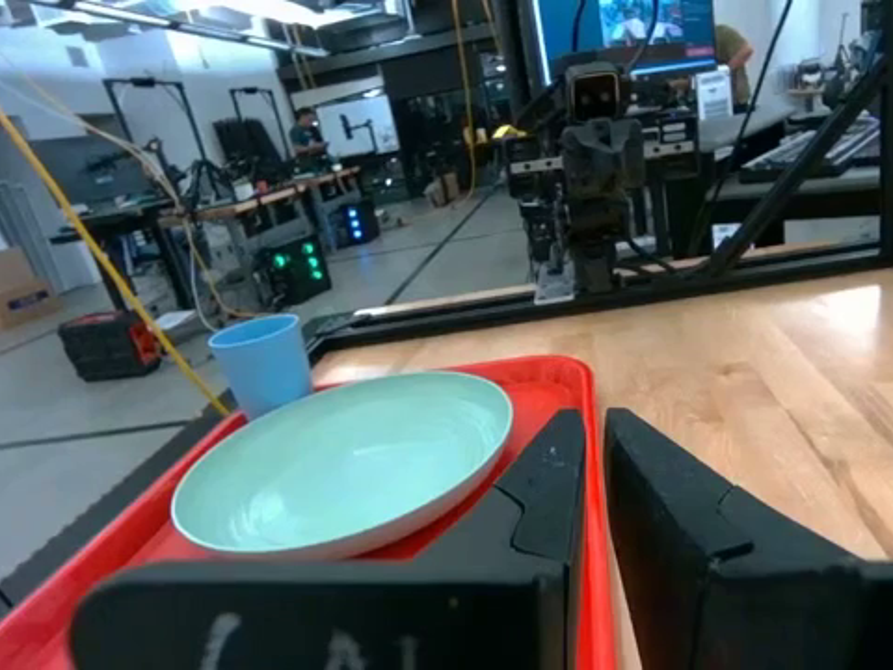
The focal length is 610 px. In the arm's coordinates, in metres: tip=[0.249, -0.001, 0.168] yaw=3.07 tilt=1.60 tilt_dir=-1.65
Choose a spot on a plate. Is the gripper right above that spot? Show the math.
Plate: pixel (350, 458)
Spot straight below the gripper: below the picture
Offset right in the picture ≈ -0.195 m
Offset up in the picture ≈ 0.341 m
Picture right, in the arm's axes = (cos(yaw), sin(yaw)) = (cos(3.07), sin(3.07)) = (-0.997, 0.072)
Picture up, in the arm's axes = (-sin(yaw), cos(yaw)) = (-0.072, -0.997)
Move = offset right × picture right + offset up × picture up = -0.195 × (-0.997, 0.072) + 0.341 × (-0.072, -0.997) = (0.170, -0.354) m
Target = tip + move = (0.249, -0.001) + (0.170, -0.354) = (0.419, -0.355) m
Distance to move = √(0.170² + (-0.354)²) = 0.393 m
Lined up (within 0.02 m)? 0.393 ≥ 0.02, so no
